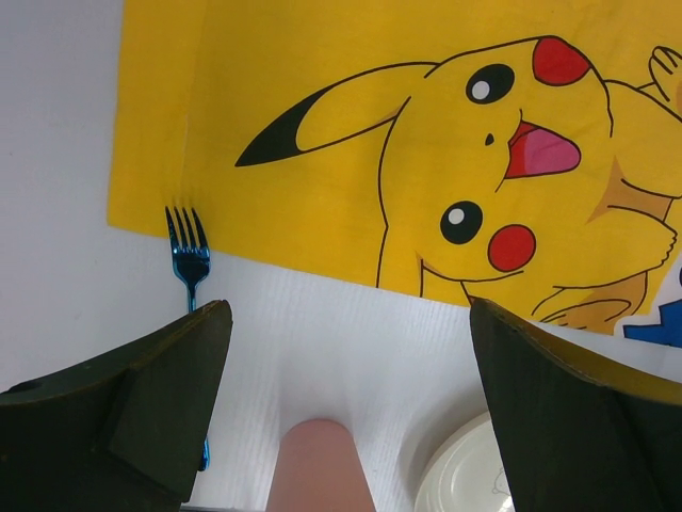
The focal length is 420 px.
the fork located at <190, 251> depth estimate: 26.8 cm
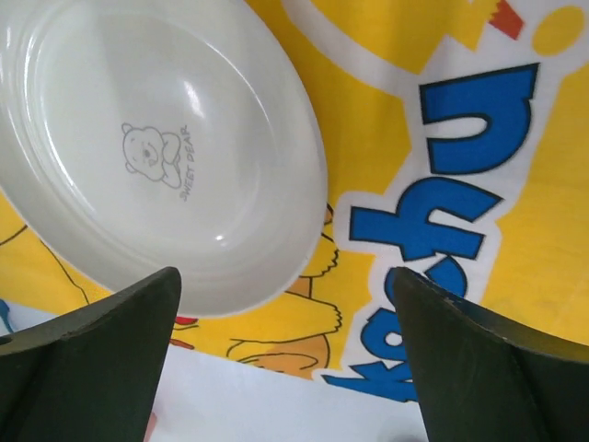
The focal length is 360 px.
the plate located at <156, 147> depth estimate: 19.4 cm
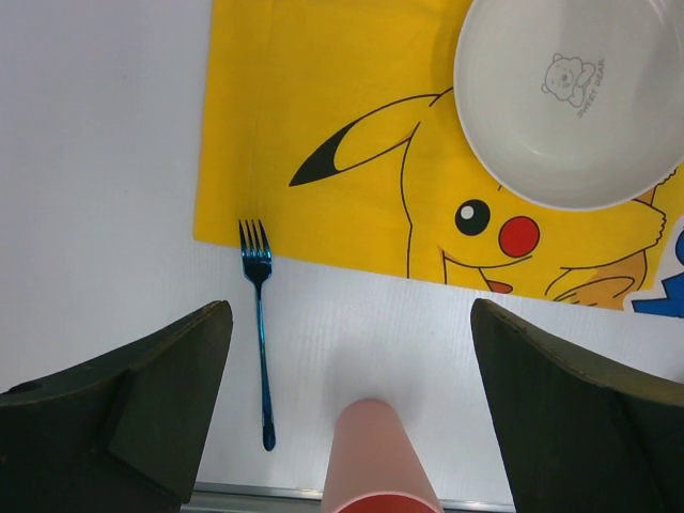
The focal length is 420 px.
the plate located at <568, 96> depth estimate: 32.0 cm
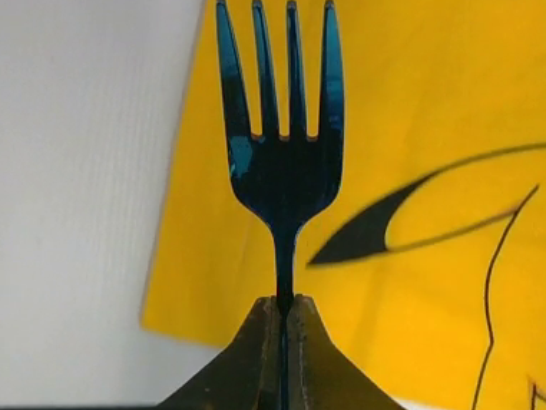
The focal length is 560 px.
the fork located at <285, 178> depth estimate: 14.1 cm
